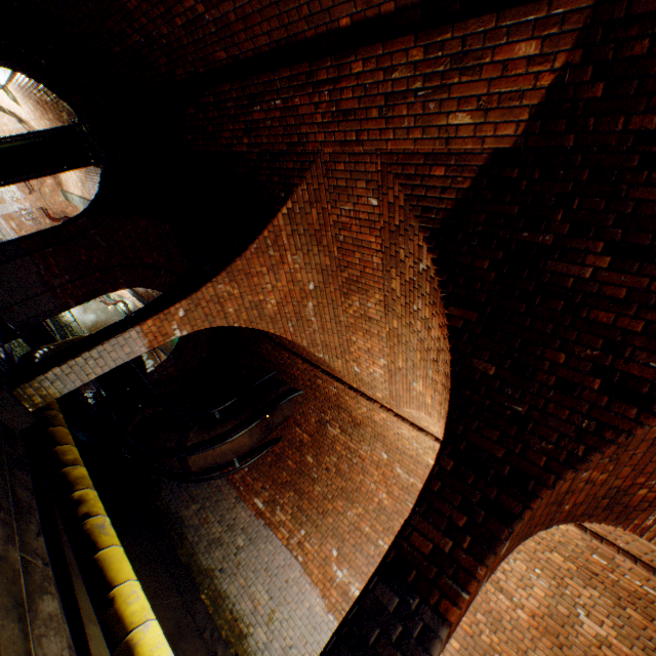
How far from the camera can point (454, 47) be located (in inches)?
95.6

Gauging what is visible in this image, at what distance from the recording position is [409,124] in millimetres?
2951

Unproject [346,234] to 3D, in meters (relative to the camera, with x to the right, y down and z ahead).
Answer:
(0.25, -1.26, 4.40)

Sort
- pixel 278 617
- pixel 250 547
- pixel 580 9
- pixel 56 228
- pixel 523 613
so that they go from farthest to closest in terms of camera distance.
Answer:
pixel 56 228, pixel 250 547, pixel 278 617, pixel 523 613, pixel 580 9

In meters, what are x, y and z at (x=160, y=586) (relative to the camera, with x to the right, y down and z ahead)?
(-3.12, 4.82, 6.11)

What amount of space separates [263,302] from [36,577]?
4.11 meters

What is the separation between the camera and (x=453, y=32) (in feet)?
7.83

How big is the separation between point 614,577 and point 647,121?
499 cm

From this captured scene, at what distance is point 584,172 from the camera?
2.33 metres

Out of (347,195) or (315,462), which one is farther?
(315,462)

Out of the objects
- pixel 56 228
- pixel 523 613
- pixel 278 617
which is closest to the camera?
pixel 523 613

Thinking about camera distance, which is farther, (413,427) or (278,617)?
(278,617)

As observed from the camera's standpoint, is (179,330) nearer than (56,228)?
Yes

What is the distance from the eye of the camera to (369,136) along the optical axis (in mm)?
3295

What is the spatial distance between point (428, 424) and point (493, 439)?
289cm

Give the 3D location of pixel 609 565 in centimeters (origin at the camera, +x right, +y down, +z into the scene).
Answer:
(339, 286, 395)

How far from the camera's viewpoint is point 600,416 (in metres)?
2.21

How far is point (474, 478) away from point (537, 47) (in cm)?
289

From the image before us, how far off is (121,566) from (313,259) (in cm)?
452

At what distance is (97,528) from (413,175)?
545 cm

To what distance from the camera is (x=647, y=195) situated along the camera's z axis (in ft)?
7.02

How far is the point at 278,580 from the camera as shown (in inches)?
249

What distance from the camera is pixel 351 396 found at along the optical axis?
647cm
